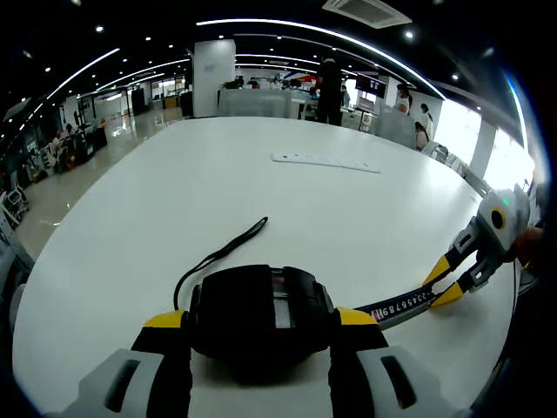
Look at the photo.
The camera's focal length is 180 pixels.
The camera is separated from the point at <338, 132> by 72.1 cm.
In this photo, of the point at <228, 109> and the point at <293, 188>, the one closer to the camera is the point at <293, 188>.
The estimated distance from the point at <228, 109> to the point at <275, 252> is 121.0 cm.
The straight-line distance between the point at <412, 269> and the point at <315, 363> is 18.2 cm.
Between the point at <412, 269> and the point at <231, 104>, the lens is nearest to the point at <412, 269>.
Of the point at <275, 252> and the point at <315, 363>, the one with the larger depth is the point at <275, 252>.
